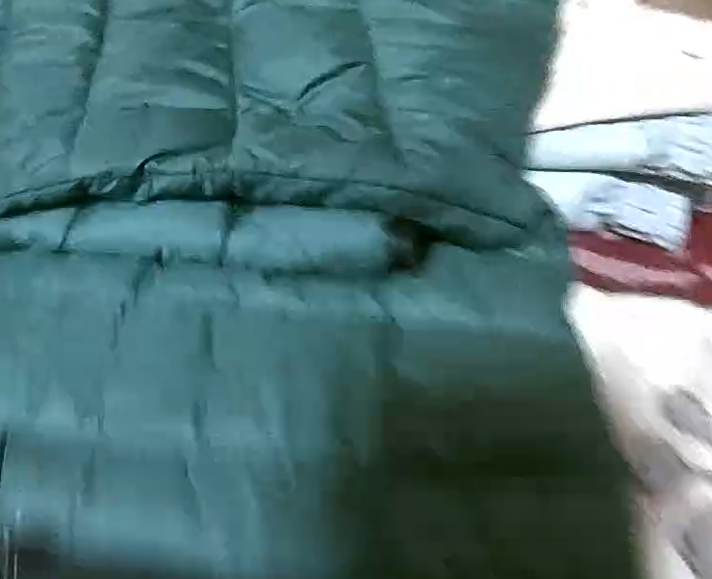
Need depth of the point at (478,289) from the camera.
I'd estimate 17.9 centimetres.
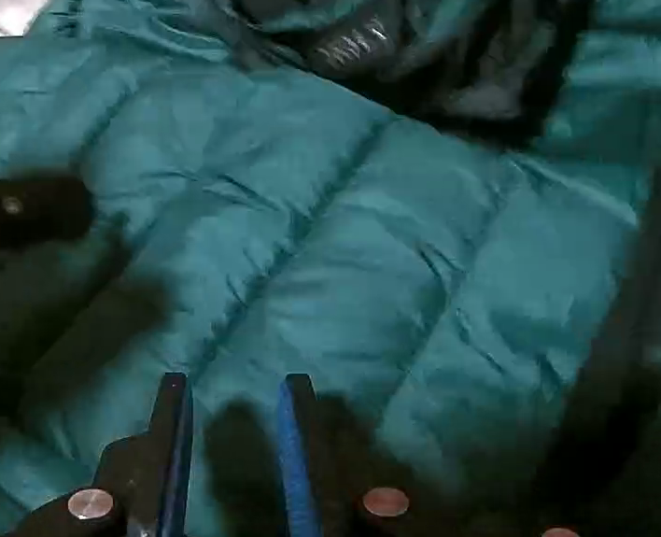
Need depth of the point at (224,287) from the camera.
I'd estimate 15.6 centimetres.
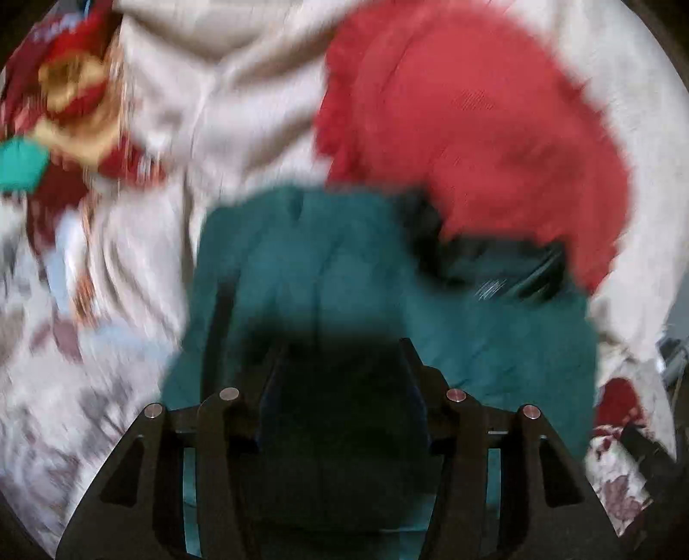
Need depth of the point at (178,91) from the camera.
I'd estimate 20.7 centimetres.
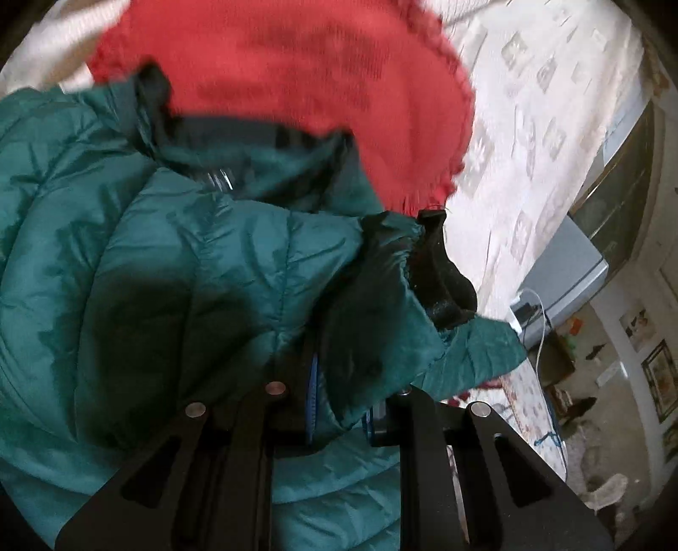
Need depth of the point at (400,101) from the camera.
I'd estimate 20.5 centimetres.
